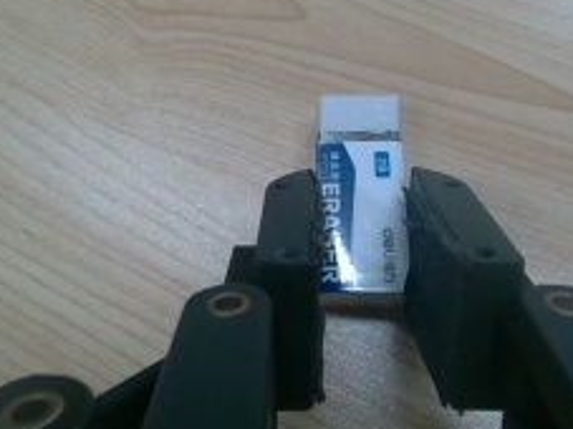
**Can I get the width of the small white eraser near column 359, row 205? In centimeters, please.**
~1.3 cm

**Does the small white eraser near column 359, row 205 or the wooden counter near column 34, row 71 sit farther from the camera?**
the wooden counter

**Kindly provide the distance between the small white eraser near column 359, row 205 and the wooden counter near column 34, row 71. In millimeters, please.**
~96 mm

